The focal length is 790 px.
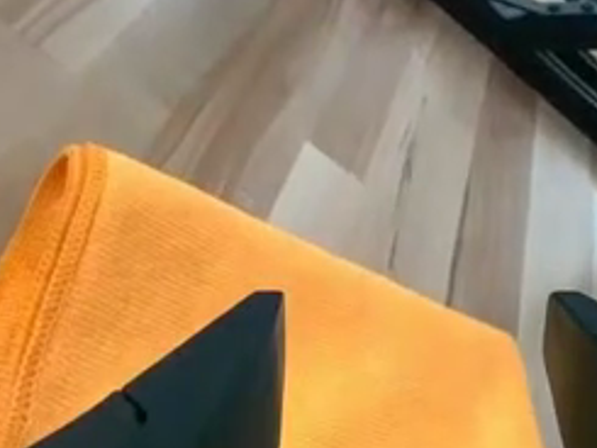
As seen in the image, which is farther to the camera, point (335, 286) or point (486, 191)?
point (486, 191)

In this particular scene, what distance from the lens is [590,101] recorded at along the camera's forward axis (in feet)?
1.721

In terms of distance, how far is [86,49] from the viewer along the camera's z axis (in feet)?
0.993

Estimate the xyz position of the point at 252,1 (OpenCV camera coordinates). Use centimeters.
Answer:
(-2.2, -10.9, 38.5)

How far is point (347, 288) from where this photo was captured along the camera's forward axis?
11.96 inches

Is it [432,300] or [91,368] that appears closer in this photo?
[91,368]

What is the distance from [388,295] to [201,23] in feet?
0.482

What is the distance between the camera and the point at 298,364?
27.8cm

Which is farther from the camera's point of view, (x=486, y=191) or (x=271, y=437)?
(x=486, y=191)

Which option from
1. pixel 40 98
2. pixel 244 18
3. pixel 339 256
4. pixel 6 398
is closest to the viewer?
pixel 6 398

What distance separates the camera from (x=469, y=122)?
0.445 m

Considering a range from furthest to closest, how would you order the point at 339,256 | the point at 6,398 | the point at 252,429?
the point at 339,256, the point at 6,398, the point at 252,429

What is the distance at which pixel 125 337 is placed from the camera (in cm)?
23.9

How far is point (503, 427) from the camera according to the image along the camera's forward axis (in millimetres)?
320

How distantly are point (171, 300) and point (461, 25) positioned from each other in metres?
0.334

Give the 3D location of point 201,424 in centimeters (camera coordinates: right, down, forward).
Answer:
(-0.8, 1.7, 6.8)

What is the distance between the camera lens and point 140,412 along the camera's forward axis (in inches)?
2.78

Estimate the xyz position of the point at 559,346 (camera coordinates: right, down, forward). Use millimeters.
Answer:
(33, 16, 100)

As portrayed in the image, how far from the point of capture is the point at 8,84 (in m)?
0.273

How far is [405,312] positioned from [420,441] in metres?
0.051

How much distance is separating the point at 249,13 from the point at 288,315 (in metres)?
0.165

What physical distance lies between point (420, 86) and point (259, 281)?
203 millimetres

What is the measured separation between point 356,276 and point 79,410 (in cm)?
12.4
